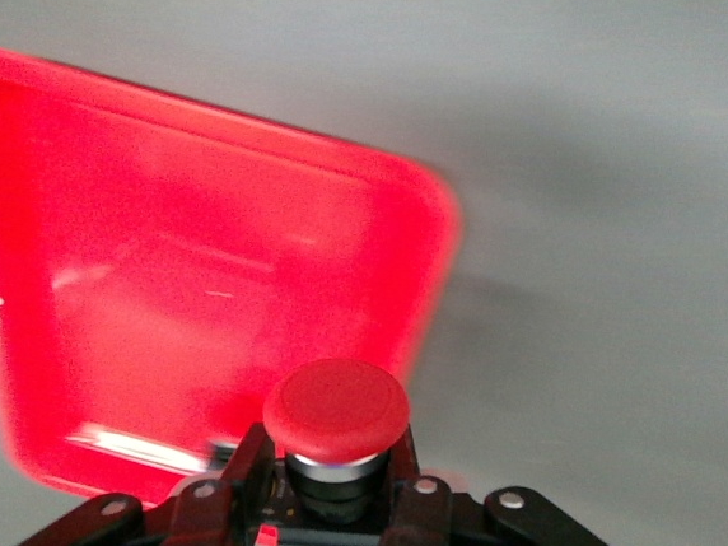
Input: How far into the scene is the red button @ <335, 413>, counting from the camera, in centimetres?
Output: Approx. 12.8 centimetres
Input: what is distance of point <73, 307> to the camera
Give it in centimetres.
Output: Approx. 33.7 centimetres
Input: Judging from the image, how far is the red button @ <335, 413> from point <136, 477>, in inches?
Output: Approx. 13.8 inches
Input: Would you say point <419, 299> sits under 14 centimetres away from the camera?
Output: No
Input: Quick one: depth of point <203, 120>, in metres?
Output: Approx. 0.248 metres
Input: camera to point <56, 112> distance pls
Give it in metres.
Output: Approx. 0.271 metres
